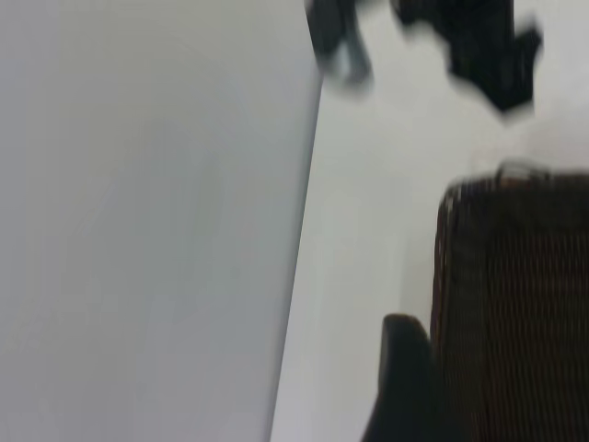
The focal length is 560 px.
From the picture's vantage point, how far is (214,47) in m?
0.704

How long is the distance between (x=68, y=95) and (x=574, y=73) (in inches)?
21.99

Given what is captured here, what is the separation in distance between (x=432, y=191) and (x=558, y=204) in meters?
0.203

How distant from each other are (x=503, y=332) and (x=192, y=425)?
37.3 cm

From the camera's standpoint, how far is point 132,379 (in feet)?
1.990

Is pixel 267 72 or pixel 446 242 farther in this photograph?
pixel 267 72

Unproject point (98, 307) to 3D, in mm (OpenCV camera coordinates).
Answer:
(-205, 80, 574)

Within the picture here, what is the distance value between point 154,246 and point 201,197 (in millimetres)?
90

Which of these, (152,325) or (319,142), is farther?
(319,142)

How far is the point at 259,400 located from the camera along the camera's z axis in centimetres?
77.2

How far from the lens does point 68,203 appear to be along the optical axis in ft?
1.799

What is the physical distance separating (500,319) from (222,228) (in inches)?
13.57

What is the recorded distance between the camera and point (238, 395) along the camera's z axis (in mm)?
739

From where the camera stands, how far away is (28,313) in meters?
0.517

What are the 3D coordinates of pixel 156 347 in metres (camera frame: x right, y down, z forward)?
(-0.161, 0.134, 0.633)

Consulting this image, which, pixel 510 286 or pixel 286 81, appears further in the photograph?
pixel 286 81

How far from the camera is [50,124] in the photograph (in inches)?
20.94

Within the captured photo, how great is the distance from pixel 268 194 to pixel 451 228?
29.3 cm

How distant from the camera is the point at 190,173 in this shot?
2.199 ft

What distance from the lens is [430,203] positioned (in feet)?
2.390

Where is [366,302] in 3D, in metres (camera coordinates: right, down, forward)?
(0.087, 0.098, 0.741)
